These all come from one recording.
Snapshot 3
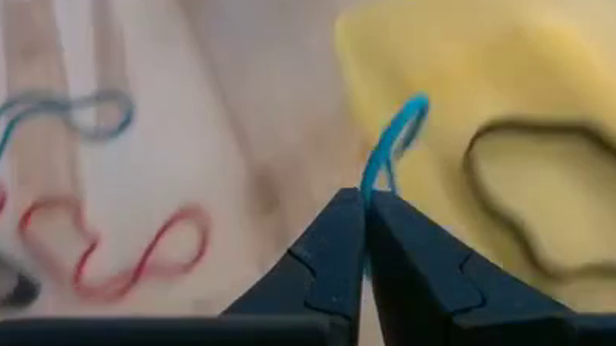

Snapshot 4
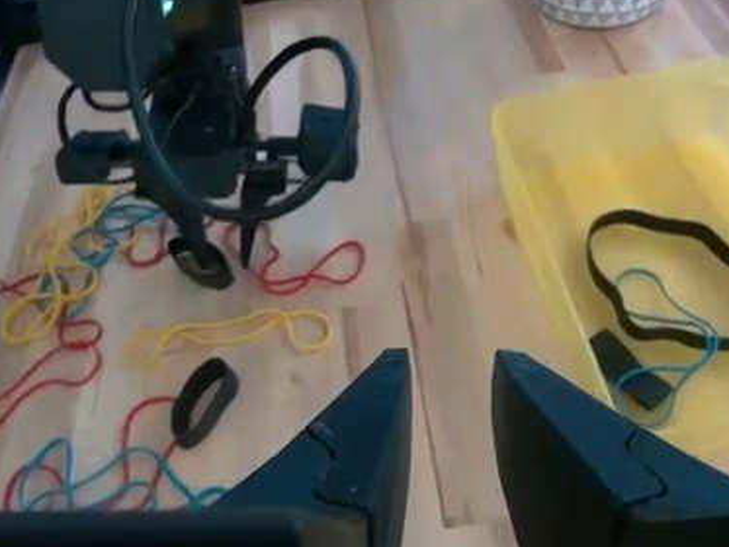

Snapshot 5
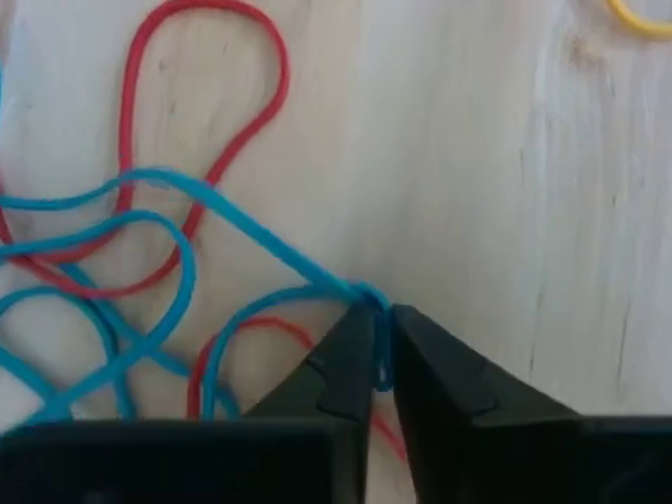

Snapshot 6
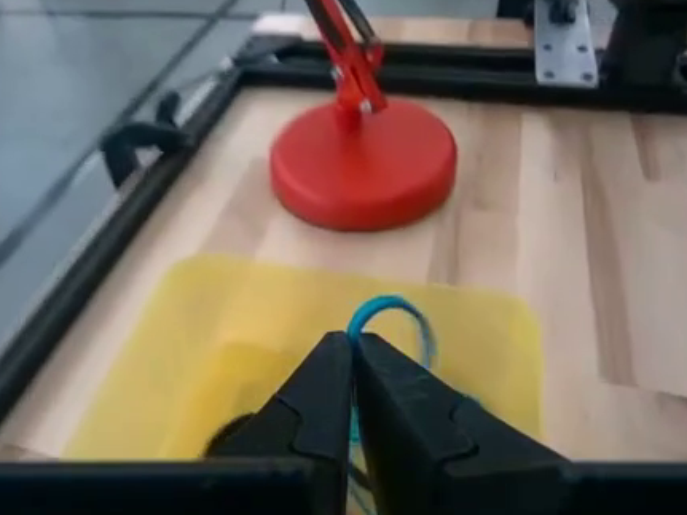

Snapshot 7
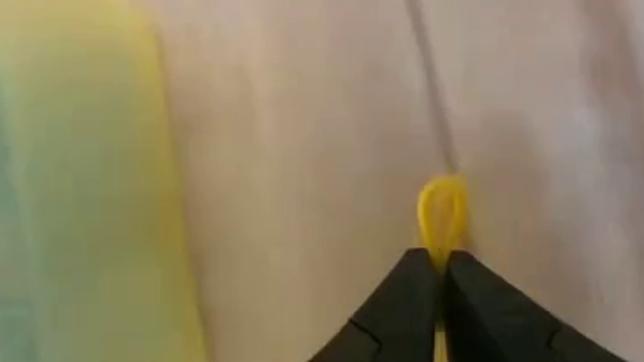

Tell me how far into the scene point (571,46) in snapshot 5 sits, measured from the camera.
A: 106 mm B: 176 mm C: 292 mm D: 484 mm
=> A
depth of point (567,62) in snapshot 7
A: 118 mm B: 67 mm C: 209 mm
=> A
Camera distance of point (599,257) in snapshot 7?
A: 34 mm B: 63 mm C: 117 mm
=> C
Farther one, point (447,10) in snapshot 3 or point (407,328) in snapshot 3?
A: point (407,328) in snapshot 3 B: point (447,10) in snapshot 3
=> B
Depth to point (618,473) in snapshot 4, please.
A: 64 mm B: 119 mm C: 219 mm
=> A
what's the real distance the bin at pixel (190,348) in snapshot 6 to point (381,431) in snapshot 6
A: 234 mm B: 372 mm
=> A
